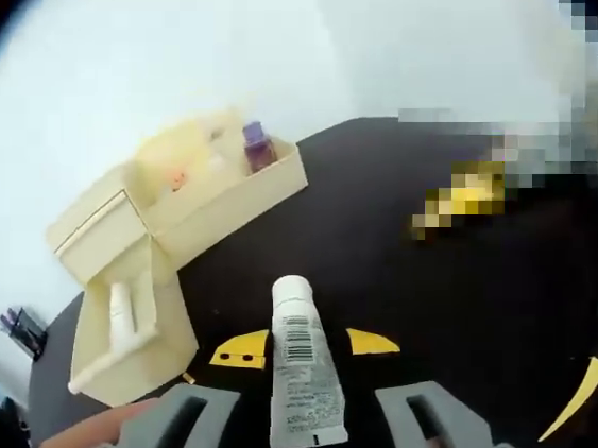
How far does the spot at pixel [287, 330] lie from the point of view of this shot? Round it. 0.11 m.
How far does the spot at pixel [206, 280] lie from the point of view of this shot? Round it. 0.22 m.
How far does the white barcoded cosmetic tube located at [301, 365] lie from the point of view of this shot? Round it. 0.09 m.
How far does the spot at pixel [391, 63] lie from the point of view of this shot? Round it. 0.43 m.
